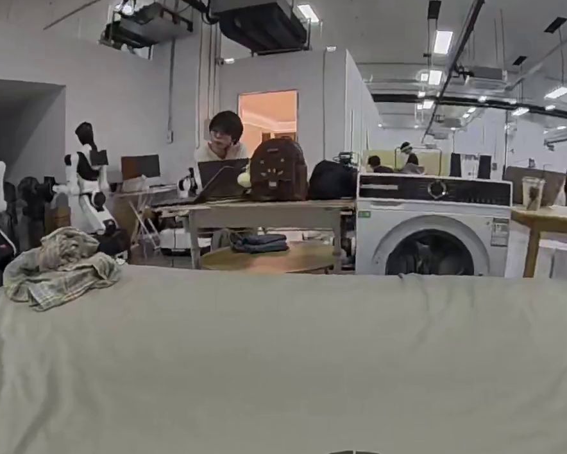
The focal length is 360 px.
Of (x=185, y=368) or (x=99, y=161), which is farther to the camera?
(x=99, y=161)

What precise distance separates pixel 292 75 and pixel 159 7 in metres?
2.58

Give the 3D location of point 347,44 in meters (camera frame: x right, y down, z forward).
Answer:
(1.278, -4.189, 7.677)

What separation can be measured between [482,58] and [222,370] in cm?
908.7

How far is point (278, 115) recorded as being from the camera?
651.9cm

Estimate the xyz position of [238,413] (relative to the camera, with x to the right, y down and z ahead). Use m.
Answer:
(-0.059, 0.210, 0.381)

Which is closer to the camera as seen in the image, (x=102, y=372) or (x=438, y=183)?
(x=102, y=372)

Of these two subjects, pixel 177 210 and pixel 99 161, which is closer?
pixel 177 210

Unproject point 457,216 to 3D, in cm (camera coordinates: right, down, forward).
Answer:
(62.5, -5.6, 122.4)

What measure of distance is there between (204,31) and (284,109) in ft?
6.74

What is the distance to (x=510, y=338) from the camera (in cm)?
50.8

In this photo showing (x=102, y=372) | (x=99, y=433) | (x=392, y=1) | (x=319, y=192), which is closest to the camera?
(x=99, y=433)

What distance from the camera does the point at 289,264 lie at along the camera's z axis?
172.4 centimetres

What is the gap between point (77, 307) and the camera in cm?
77.1

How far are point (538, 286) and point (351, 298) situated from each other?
0.52m

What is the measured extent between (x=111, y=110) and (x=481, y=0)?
5678mm

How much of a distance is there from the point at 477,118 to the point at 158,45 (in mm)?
6511

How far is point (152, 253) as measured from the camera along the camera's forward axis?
4.38 metres

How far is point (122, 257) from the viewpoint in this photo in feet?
12.33

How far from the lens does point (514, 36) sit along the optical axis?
6.59 metres

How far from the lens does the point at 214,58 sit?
6.32 metres

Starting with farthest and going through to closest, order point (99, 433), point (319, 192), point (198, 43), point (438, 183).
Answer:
1. point (198, 43)
2. point (319, 192)
3. point (438, 183)
4. point (99, 433)

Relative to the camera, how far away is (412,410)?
360 millimetres
